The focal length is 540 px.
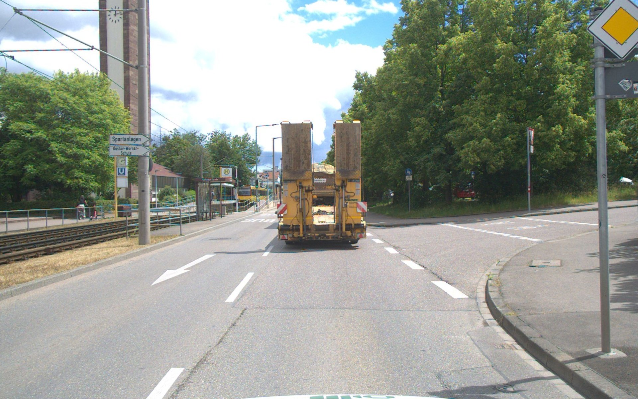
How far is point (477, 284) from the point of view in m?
9.09

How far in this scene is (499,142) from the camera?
87.7 feet

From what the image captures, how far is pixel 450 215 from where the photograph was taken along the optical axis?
29.0 metres

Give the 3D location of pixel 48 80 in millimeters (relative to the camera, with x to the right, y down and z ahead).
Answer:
(-21510, -8576, 41815)

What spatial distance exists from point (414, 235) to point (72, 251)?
11101 mm

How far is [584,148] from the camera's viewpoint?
27.8 m

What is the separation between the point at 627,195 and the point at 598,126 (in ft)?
18.7

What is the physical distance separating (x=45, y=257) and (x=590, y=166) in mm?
28228

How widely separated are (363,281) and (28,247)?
13329mm

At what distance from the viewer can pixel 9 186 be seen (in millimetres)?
39837

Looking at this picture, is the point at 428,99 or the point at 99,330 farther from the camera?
the point at 428,99

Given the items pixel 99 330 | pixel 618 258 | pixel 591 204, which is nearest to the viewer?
pixel 99 330

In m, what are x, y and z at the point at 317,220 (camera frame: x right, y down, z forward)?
(-0.20, 0.66, 15.52)

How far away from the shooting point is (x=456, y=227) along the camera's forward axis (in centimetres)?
2137

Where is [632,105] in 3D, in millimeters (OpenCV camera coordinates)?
(15349, -4287, 26716)

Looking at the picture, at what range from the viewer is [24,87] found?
3940 centimetres

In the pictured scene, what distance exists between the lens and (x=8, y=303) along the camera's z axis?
24.9ft

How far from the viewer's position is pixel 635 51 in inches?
186

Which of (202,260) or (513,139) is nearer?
(202,260)

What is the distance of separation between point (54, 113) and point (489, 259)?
37.7 m

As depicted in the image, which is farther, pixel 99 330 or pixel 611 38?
pixel 99 330

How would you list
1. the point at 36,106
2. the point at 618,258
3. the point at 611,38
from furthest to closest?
the point at 36,106
the point at 618,258
the point at 611,38

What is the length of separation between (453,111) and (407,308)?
88.8 feet
